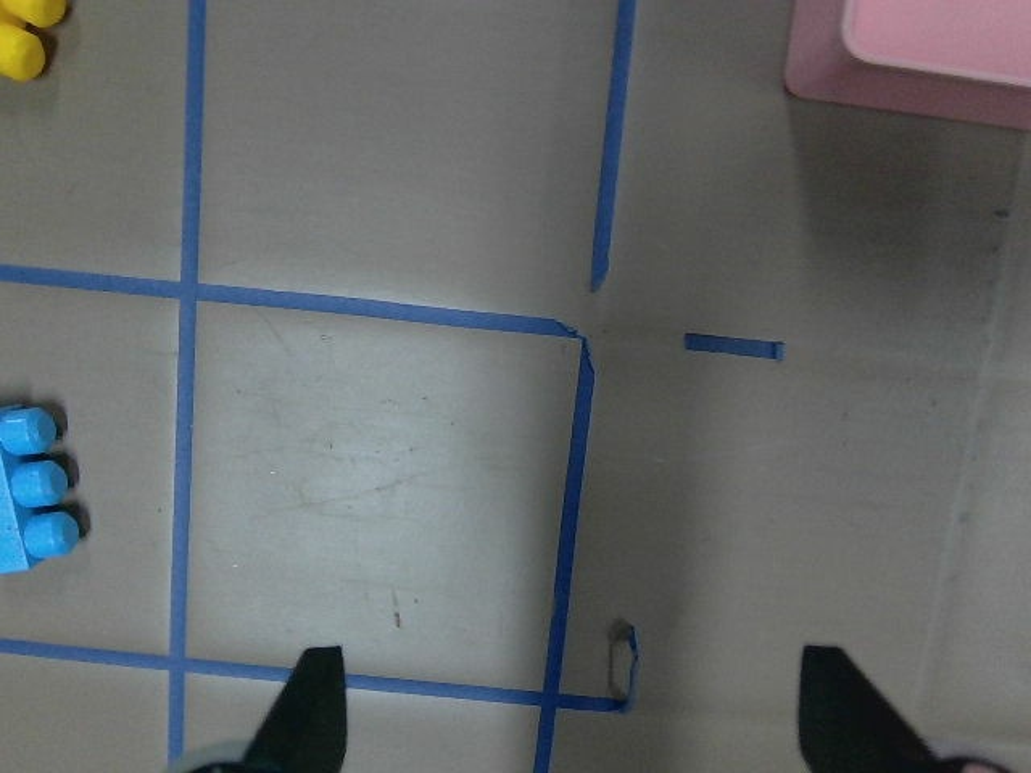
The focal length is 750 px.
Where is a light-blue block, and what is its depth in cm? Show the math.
Location: (34, 482)
Opposite edges: (39, 408), (39, 561)
Size in pixels = 561 - 408 = 153 px
Physical size ≈ 9.1 cm
Depth = focal length * physical size / size in pixels = 750 * 9.1 / 153 = 44.6 cm
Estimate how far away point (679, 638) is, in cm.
47.7
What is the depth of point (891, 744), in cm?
11.1
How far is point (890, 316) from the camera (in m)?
0.445
